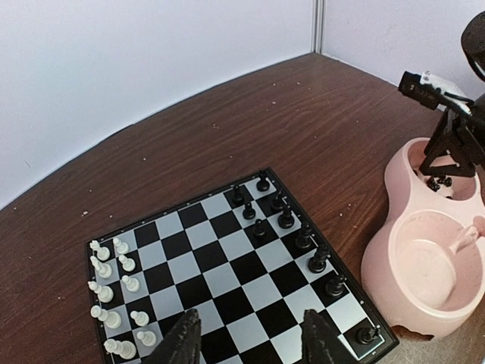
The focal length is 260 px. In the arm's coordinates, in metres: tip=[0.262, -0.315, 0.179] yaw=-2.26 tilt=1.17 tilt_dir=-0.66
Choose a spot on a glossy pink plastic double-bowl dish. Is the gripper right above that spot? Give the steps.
Glossy pink plastic double-bowl dish: at (423, 272)
Where the gripper would land: (262, 356)
Error right in the image: about 0.194 m
Error up in the image: about 0.073 m
Image right, in the arm's axes = (cos(yaw), sin(yaw)) = (cos(-2.26), sin(-2.26)) = (-0.636, -0.772)
Image up, in the arm's axes = (-sin(yaw), cos(yaw)) = (0.772, -0.636)
Move = error right * image right + error up * image up = 0.194 * (-0.636, -0.772) + 0.073 * (0.772, -0.636) = (-0.067, -0.196) m
New position = tip + move = (0.262, -0.315) + (-0.067, -0.196) = (0.195, -0.511) m
Length of the move = sqrt((-0.067)^2 + (-0.196)^2) = 0.207 m
Lined up (within 0.02 m)? 0.207 >= 0.02, so no
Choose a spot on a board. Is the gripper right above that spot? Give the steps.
Board: at (199, 258)
Where the gripper would land: (262, 356)
Error right in the image: about -0.069 m
Error up in the image: about 0.105 m
Image right, in the arm's axes = (cos(yaw), sin(yaw)) = (cos(-2.26), sin(-2.26)) = (-0.636, -0.772)
Image up, in the arm's axes = (-sin(yaw), cos(yaw)) = (0.772, -0.636)
Move = error right * image right + error up * image up = -0.069 * (-0.636, -0.772) + 0.105 * (0.772, -0.636) = (0.125, -0.014) m
New position = tip + move = (0.262, -0.315) + (0.125, -0.014) = (0.387, -0.329) m
Length of the move = sqrt(0.125^2 + (-0.014)^2) = 0.126 m
Lined up (within 0.02 m)? 0.126 >= 0.02, so no
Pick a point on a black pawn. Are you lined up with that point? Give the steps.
Black pawn: at (248, 214)
Where the gripper would land: (262, 356)
Error right in the image: about -0.014 m
Error up in the image: about 0.161 m
Image right, in the arm's axes = (cos(yaw), sin(yaw)) = (cos(-2.26), sin(-2.26)) = (-0.636, -0.772)
Image up, in the arm's axes = (-sin(yaw), cos(yaw)) = (0.772, -0.636)
Move = error right * image right + error up * image up = -0.014 * (-0.636, -0.772) + 0.161 * (0.772, -0.636) = (0.133, -0.092) m
New position = tip + move = (0.262, -0.315) + (0.133, -0.092) = (0.395, -0.407) m
Length of the move = sqrt(0.133^2 + (-0.092)^2) = 0.162 m
Lined up (within 0.02 m)? 0.162 >= 0.02, so no
